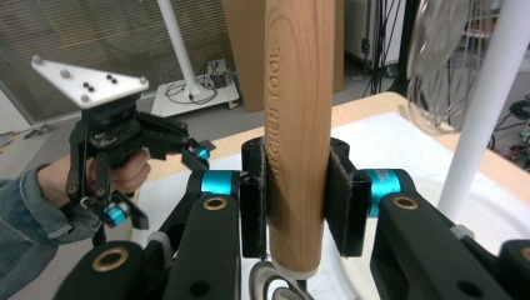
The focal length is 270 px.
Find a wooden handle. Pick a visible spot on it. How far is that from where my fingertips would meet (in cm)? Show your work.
Where the fingertips would meet: pixel (286, 165), depth ≈ 11.2 cm
Wooden handle: pixel (299, 19), depth ≈ 7.7 cm
Forward = object depth - fingertip depth = 7.7 - 11.2 = -3.5 cm
Right of the fingertips ≈ 0.1 cm
Down from the fingertips ≈ -4.3 cm
Total distance = √(forward² + right² + down²) = √((-3.5)² + 0.1² + (-4.3)²) = 5.5 cm
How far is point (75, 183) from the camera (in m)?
0.24
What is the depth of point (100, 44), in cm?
217.7
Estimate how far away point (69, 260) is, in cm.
117.2
